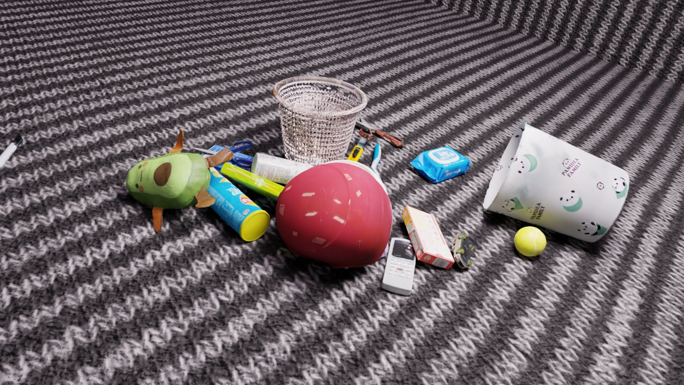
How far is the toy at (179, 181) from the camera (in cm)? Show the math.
Edge pixels: (152, 214), (233, 152)
Physical span across the view ≈ 20.9 cm
Span in pixels = √((233 − 152)² + (214 − 152)²) = 102 px
Focal length ≈ 490 px
Depth = focal length × physical span ÷ span in pixels = 490 × 20.9 ÷ 102 = 100.4 cm
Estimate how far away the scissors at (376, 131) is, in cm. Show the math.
Edge pixels: (356, 120), (402, 146)
Physical span across the view ≈ 15.6 cm
Span in pixels = √((402 − 356)² + (146 − 120)²) = 53 px
Depth = focal length × physical span ÷ span in pixels = 490 × 15.6 ÷ 53 = 144.2 cm
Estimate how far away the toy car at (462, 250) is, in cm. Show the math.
Edge pixels: (464, 233), (460, 267)
Physical span across the view ≈ 7.3 cm
Span in pixels = √((464 − 460)² + (267 − 233)²) = 34 px
Depth = focal length × physical span ÷ span in pixels = 490 × 7.3 ÷ 34 = 105.2 cm
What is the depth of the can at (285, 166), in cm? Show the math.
Edge pixels: (255, 154), (311, 167)
Physical span across the view ≈ 13.5 cm
Span in pixels = √((311 − 255)² + (167 − 154)²) = 57 px
Depth = focal length × physical span ÷ span in pixels = 490 × 13.5 ÷ 57 = 116.1 cm
